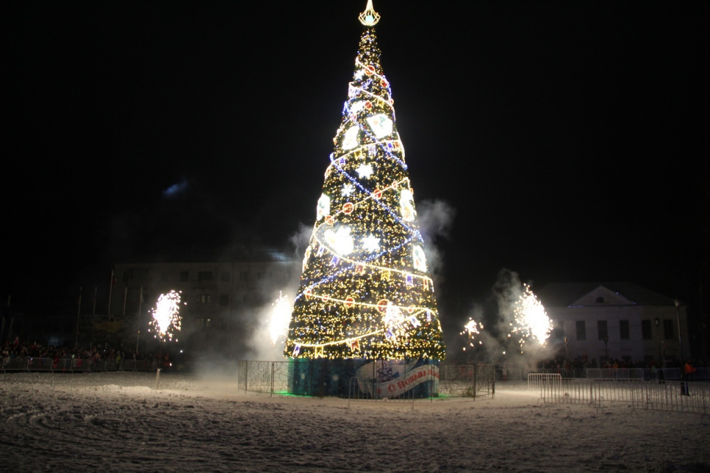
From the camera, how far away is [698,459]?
9008 millimetres

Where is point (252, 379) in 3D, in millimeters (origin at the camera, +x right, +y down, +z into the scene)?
(-4056, 5679, 21688)

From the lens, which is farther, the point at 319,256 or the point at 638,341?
the point at 638,341

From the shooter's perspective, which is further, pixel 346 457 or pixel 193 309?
pixel 193 309

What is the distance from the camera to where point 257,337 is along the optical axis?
181 feet

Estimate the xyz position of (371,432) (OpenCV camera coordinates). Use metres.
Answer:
(0.35, 4.16, 11.62)

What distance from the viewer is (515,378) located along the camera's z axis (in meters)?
33.8

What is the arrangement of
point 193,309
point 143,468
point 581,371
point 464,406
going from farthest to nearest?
point 193,309 > point 581,371 > point 464,406 > point 143,468

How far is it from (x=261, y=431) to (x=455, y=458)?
14.2 feet

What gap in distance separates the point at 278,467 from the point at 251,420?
17.0 ft

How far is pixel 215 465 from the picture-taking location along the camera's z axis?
25.8 ft

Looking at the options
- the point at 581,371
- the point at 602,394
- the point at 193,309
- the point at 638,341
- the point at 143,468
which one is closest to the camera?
the point at 143,468

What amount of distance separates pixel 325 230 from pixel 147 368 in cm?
2211

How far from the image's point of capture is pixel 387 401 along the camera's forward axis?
60.8 ft

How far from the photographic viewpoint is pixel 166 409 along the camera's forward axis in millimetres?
14031

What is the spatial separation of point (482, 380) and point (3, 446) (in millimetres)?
17040

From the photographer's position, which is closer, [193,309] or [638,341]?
[638,341]

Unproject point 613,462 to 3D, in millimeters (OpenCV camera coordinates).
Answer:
(4137, 3605, 8734)

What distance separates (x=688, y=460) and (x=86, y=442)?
9.97 metres

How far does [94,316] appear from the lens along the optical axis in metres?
44.6

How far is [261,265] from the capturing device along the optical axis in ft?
207

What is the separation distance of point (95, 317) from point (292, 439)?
39.7 meters

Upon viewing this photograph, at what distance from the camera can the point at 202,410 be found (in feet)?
46.9
